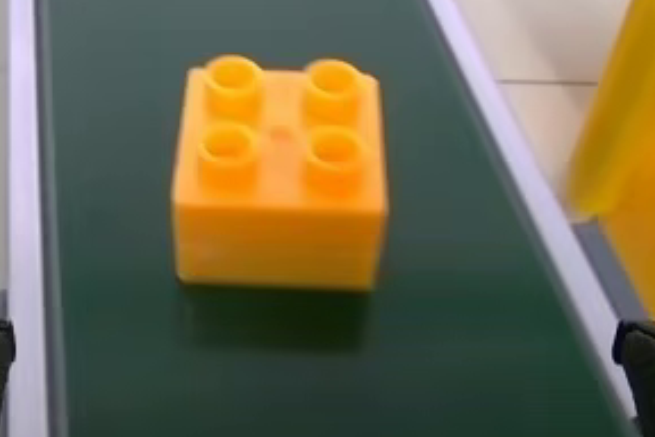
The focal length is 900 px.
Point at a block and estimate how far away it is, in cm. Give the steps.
Location: (283, 146)
Opposite edges: (276, 284), (285, 70)
Apparent span = √((285 - 276)² + (284 - 70)²) = 214 px
Actual span ≈ 3.4 cm
Depth = focal length · actual span / apparent span = 900 · 3.4 / 214 = 14.3 cm
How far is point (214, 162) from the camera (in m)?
0.126
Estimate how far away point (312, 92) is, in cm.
13.5
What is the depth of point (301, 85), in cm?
14.1
